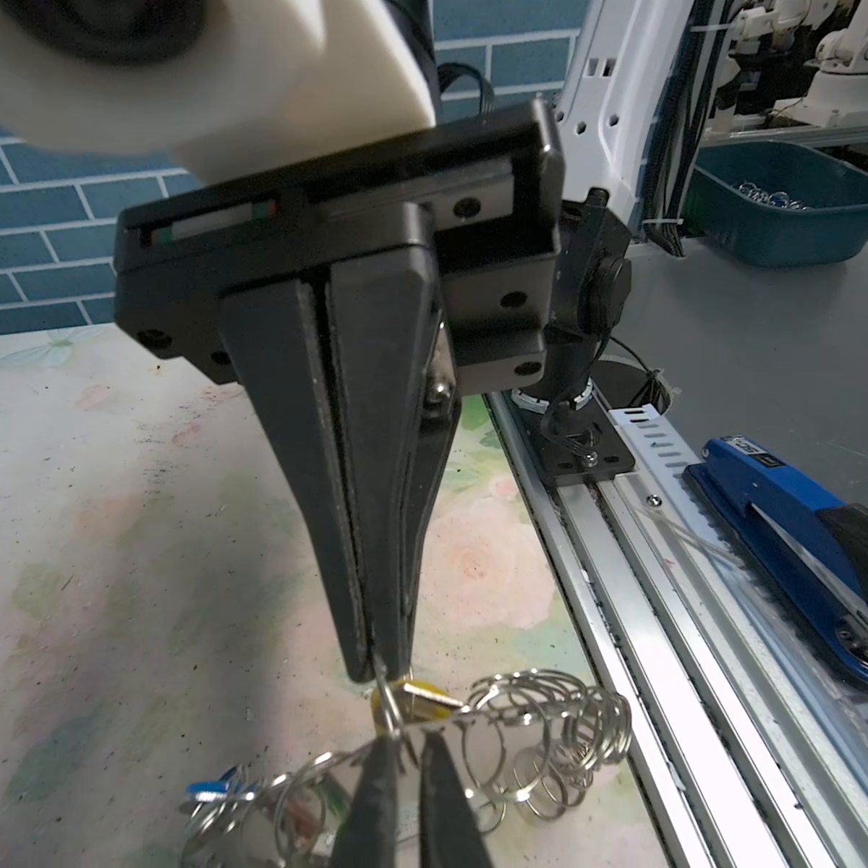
Is the blue stapler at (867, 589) less than 7 inches from where the fingers end? True or false? false
